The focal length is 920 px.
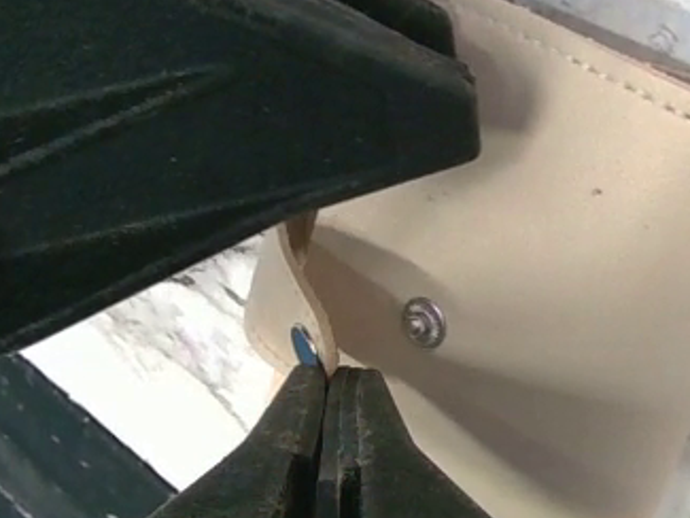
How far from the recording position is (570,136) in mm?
120

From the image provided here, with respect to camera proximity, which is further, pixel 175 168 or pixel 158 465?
pixel 158 465

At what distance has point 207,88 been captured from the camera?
0.11 m

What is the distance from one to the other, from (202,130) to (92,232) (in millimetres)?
22

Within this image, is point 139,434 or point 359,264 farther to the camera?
point 139,434

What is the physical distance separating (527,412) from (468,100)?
0.154 ft

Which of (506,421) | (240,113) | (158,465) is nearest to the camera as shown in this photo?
(240,113)

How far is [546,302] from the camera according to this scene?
4.99 inches

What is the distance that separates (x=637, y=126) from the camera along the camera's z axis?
0.12 meters

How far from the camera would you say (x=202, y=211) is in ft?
0.41

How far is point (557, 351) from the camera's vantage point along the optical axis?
5.08 inches

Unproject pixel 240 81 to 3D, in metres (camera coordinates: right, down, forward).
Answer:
(-0.012, -0.021, 0.110)

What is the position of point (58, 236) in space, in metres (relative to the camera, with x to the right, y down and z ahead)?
(-0.038, -0.003, 0.123)

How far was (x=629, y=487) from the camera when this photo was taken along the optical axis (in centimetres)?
13.7

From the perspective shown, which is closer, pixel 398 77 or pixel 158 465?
pixel 398 77

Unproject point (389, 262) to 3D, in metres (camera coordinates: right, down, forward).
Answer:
(0.007, 0.001, 0.141)

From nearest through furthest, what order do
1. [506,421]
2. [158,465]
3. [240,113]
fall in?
1. [240,113]
2. [506,421]
3. [158,465]

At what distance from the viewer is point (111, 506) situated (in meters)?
0.29

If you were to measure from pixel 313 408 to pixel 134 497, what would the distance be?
17.5 cm

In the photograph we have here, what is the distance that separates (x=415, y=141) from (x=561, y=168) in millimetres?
20

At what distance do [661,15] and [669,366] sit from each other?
50 millimetres

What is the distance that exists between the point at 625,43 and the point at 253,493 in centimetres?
8.7

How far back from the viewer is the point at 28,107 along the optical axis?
0.11 metres
